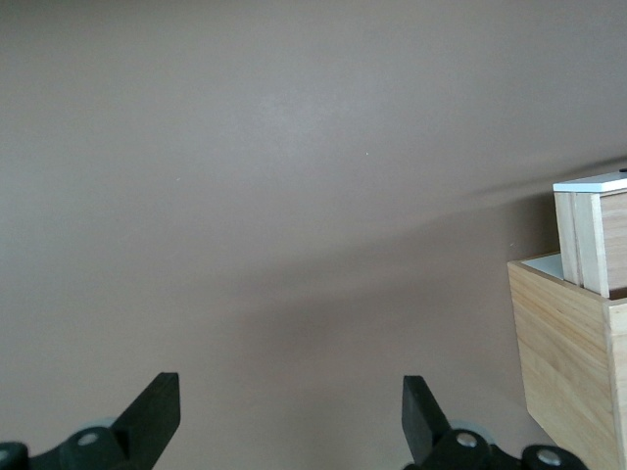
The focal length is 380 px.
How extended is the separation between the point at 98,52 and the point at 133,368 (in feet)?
1.53

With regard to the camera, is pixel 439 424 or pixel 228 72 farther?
pixel 228 72

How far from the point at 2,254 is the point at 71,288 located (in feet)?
0.36

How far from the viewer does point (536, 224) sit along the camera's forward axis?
0.56 m

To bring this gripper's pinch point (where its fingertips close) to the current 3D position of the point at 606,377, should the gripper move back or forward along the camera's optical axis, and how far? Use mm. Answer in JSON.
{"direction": "forward", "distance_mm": 233}

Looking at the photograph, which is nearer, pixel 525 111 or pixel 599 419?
pixel 599 419

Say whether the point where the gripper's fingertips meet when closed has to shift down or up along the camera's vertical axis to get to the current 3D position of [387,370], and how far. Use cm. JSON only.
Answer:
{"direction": "down", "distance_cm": 14.4}

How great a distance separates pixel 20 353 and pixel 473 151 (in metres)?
0.76

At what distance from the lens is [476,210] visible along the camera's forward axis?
55.4 cm

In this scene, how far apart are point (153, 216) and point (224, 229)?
10.6cm

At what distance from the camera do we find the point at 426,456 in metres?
0.11

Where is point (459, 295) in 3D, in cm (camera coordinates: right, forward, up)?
(21.8, 57.6, -8.5)

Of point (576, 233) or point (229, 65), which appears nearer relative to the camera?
point (576, 233)

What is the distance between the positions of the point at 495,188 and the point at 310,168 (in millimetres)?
270

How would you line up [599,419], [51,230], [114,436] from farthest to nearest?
[51,230]
[599,419]
[114,436]

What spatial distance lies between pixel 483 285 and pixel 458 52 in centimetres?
33.7

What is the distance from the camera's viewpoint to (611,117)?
0.53 meters

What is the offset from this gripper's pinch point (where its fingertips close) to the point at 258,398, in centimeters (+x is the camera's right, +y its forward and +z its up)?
(-8.3, 43.8, -19.1)

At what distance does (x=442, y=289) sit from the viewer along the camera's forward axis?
0.57 m

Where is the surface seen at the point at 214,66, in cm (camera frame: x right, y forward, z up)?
(-14.1, 51.8, 23.8)

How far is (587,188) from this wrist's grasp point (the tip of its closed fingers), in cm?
39.0

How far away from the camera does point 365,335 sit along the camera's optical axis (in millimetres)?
585

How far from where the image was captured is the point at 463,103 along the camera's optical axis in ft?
1.73

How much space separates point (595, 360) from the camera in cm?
41.2

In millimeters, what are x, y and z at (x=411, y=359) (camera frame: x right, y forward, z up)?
(149, 593, -189)

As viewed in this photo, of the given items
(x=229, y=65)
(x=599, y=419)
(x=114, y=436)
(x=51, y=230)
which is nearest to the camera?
(x=114, y=436)

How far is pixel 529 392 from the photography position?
23.02 inches
